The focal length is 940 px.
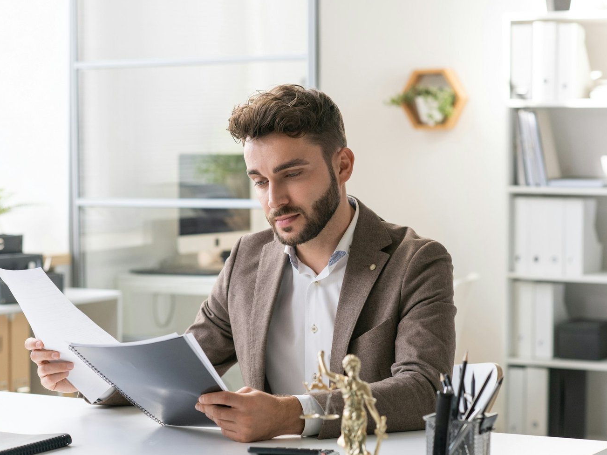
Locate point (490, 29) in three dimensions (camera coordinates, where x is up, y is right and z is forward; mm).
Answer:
(890, 841, 4238)

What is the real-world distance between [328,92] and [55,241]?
177 centimetres

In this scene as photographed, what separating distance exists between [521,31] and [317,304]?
224 cm

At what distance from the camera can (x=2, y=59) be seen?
4932mm

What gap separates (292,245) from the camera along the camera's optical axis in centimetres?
207

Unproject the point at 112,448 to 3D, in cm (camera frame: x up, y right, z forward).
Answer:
(-38, -33, 162)

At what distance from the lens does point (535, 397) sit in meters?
3.97

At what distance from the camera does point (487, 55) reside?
167 inches

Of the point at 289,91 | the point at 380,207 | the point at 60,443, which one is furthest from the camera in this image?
the point at 380,207

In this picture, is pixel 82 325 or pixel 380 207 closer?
pixel 82 325

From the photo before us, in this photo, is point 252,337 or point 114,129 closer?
point 252,337

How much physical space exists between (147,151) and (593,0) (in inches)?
90.7

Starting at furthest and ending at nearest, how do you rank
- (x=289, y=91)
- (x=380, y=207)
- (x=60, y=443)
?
(x=380, y=207), (x=289, y=91), (x=60, y=443)

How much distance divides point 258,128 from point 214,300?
0.47 meters

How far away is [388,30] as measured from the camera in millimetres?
4420

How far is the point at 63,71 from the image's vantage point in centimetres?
512

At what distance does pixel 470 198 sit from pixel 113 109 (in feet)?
6.46

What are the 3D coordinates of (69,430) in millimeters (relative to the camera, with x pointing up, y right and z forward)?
(-382, -442, 1767)

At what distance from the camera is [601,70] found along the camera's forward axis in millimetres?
4090

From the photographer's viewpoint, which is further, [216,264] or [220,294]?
[216,264]

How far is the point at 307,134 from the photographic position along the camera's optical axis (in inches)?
79.5

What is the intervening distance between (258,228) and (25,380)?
1.32 metres

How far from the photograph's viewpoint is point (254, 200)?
4.60 meters
